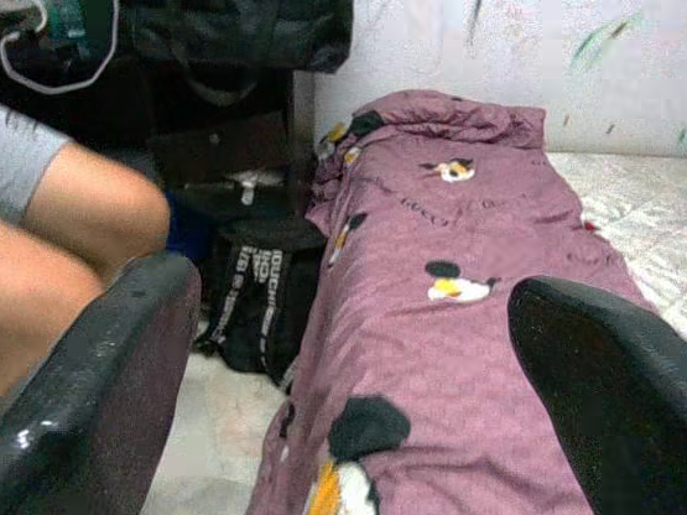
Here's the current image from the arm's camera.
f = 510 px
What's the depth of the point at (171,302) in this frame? 8.2 centimeters
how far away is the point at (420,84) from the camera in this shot 134.8 centimeters
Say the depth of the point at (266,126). 103.9 centimeters
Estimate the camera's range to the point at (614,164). 132.4 centimeters
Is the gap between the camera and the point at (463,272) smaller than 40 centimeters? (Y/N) N
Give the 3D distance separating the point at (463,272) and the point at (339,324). 21.6 centimeters
